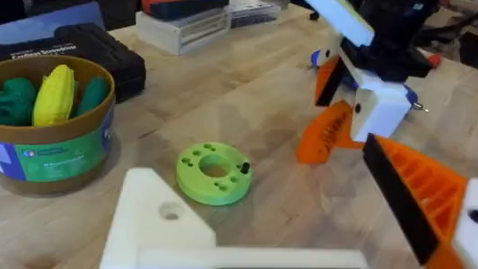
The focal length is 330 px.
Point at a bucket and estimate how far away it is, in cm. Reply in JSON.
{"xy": [47, 159], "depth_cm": 30.1}
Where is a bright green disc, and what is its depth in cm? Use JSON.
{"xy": [212, 166], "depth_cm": 39.7}
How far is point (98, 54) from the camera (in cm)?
47.0
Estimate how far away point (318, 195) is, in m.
0.39
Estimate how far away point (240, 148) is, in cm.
43.9
